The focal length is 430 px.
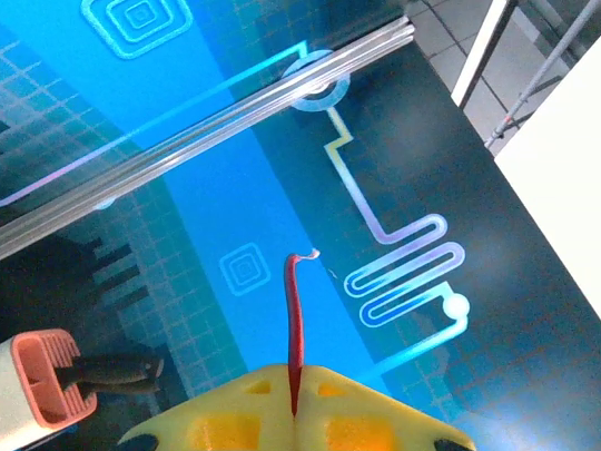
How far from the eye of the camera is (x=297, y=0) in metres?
0.632

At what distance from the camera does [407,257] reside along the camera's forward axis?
2.332 feet

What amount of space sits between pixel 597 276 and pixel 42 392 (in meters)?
2.642

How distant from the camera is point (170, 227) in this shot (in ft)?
2.545

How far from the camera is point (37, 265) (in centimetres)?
79.2

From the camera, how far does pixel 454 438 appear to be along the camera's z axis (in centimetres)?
6.3

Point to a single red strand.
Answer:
(293, 310)

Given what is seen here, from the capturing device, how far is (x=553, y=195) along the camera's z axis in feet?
7.852

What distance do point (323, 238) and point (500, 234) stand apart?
0.284 meters

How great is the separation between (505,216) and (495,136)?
269.6cm

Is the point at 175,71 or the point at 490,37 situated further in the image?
the point at 490,37

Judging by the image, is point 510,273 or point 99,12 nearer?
point 99,12

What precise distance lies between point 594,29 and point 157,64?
228.3 centimetres

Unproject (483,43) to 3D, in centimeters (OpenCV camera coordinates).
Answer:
(100.6, -99.8, 240.7)

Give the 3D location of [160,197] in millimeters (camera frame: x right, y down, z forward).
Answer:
(-257, -51, 790)

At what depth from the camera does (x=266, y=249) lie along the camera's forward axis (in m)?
0.745

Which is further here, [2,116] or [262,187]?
[262,187]

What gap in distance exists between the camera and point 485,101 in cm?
314.7
